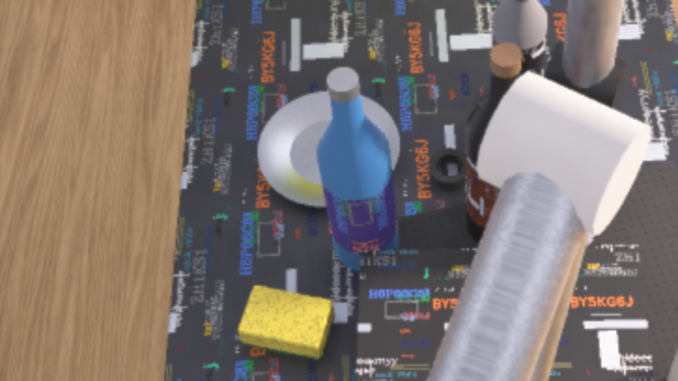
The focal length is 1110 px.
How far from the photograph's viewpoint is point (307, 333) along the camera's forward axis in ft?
3.964

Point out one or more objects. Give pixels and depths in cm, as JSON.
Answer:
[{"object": "bottle", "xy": [355, 174], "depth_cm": 112.5}]

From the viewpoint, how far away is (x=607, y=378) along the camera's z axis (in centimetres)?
112.3

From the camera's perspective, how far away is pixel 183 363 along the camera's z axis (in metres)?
1.242

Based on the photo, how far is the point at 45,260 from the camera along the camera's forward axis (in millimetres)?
2385

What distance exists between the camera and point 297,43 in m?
1.487

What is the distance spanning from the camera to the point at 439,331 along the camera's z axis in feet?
3.842

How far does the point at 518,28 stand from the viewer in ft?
4.192
